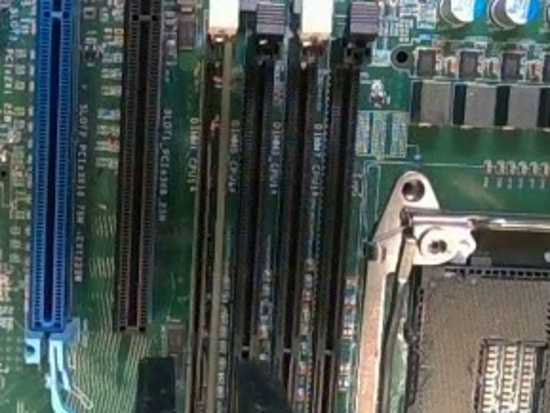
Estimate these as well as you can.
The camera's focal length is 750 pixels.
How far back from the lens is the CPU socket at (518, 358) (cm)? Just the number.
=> 20.0
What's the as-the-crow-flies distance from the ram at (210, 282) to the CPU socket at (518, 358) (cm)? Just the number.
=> 7.9
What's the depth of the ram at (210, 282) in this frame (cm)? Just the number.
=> 18.5
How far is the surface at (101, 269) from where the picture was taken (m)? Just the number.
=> 0.183
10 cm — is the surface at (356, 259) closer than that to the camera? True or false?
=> False.
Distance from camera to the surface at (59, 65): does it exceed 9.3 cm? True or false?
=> True.
